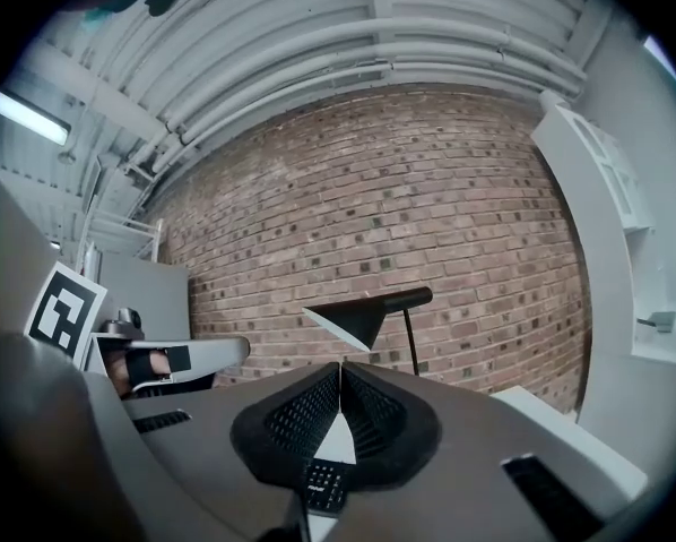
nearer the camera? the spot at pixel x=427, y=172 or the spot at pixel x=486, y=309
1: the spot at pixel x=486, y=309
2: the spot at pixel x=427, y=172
1
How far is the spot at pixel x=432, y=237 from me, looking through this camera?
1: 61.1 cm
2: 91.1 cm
1
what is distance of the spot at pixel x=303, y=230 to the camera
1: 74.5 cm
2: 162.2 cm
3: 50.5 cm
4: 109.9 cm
1
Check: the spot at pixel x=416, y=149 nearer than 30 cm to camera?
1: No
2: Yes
1
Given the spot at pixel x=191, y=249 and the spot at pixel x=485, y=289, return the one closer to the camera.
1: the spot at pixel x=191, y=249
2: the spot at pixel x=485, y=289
2
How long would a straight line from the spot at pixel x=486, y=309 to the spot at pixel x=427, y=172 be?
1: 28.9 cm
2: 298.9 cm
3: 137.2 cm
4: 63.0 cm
4
